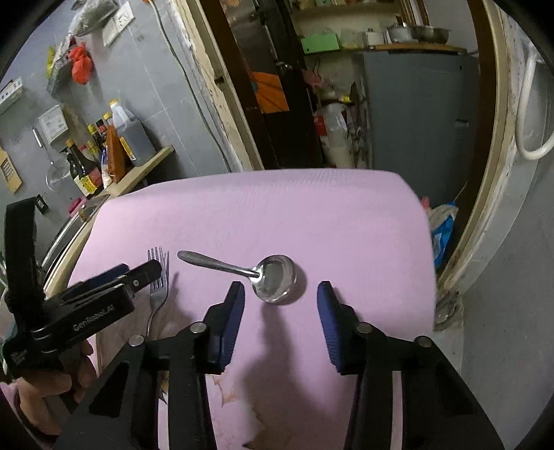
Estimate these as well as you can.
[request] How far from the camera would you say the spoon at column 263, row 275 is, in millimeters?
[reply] 134 millimeters
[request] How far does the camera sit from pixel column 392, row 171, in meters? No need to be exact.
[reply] 0.79 meters
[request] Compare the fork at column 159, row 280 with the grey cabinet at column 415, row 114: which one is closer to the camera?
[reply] The fork
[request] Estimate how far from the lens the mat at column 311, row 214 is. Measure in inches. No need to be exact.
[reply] 6 inches
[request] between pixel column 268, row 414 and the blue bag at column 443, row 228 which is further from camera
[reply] The blue bag at column 443, row 228
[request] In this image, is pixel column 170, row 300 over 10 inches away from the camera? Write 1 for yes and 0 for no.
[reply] 0
